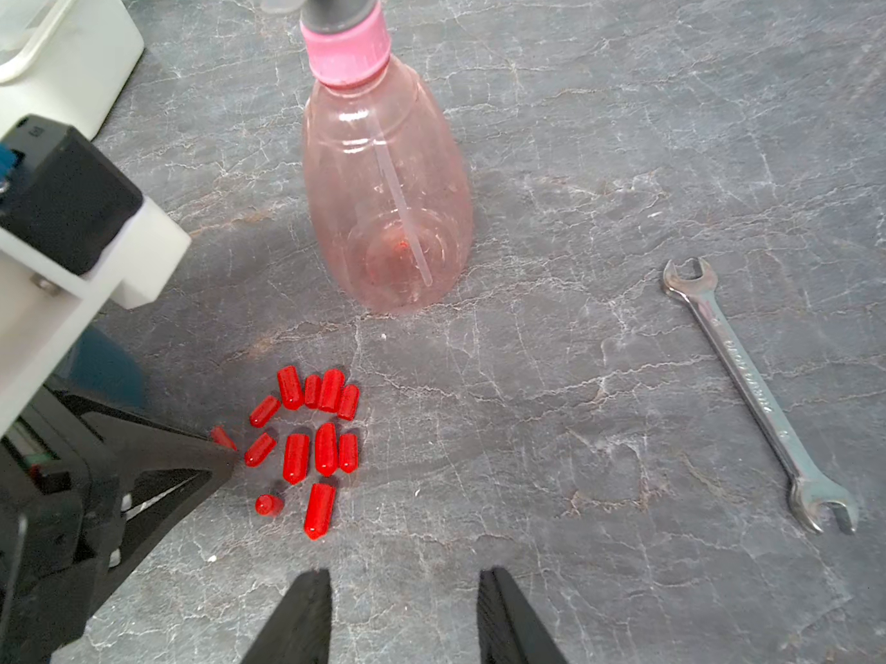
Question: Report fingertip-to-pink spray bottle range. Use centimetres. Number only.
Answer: 15.4

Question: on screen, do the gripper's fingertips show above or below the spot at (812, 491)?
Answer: below

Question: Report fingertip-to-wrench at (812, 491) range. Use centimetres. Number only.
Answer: 19.9

